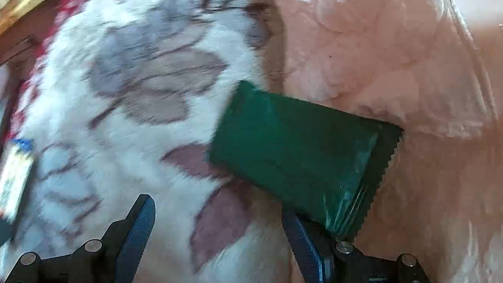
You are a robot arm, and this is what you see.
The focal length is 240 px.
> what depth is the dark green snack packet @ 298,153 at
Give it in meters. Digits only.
0.096
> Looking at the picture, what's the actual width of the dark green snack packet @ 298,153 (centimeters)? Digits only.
4.4
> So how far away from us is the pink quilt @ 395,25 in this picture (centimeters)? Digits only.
6.9
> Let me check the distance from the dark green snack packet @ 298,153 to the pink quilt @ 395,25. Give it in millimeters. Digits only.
71
